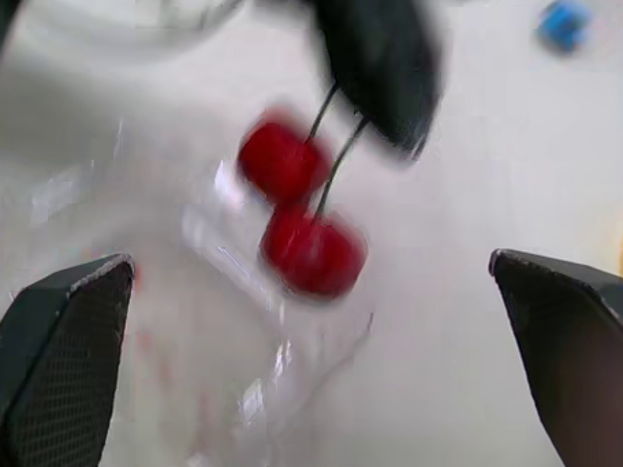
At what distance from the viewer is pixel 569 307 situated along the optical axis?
8.1 cm

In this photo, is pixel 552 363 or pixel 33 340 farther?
pixel 552 363

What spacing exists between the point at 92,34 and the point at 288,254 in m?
0.31

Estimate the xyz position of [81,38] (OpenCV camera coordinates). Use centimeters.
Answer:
(-16.9, -14.3, 37.7)

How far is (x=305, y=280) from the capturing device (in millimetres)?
166

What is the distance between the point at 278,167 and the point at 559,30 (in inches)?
22.90

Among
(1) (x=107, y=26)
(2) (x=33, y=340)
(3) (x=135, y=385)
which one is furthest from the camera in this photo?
(1) (x=107, y=26)

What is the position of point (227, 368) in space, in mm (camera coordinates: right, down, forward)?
(-45, 71, 283)

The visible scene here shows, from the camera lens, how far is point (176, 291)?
0.965 feet

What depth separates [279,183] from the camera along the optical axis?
16.4 centimetres

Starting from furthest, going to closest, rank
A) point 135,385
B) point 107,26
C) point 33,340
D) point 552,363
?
point 107,26 → point 135,385 → point 552,363 → point 33,340

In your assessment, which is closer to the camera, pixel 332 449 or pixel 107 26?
pixel 332 449

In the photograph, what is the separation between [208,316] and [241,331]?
2.0 centimetres

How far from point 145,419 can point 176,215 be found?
0.402 feet

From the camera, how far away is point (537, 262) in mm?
92

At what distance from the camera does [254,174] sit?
0.17m

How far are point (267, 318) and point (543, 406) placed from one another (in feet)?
0.74

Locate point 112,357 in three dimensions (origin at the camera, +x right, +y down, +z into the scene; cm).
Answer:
(-3.3, 2.1, 8.7)

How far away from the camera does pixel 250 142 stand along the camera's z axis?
0.16 m

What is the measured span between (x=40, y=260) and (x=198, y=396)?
0.11 metres

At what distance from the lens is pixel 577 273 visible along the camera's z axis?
0.08 meters

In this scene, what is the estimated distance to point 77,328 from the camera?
0.07 metres

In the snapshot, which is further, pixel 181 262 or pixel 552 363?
pixel 181 262
